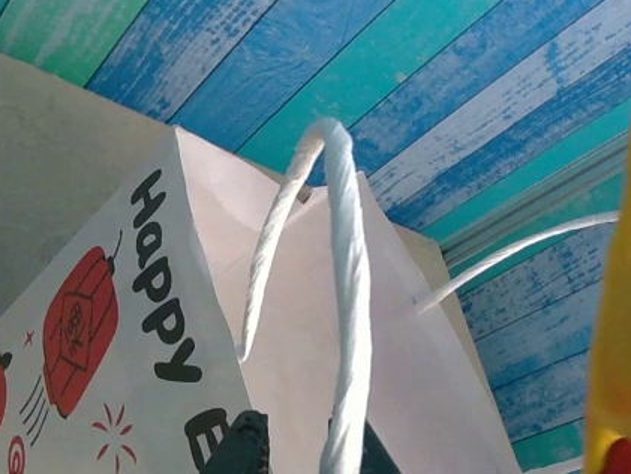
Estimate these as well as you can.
[request] If the photo were rotated 360 degrees, which side would the bag at 77,422 end up on, right or left?
Options: right | left
[reply] left
[request] Suppose the image is mirrored across its vertical midline. Is the bag at 77,422 then right or left of centre?
Options: left | right
[reply] right
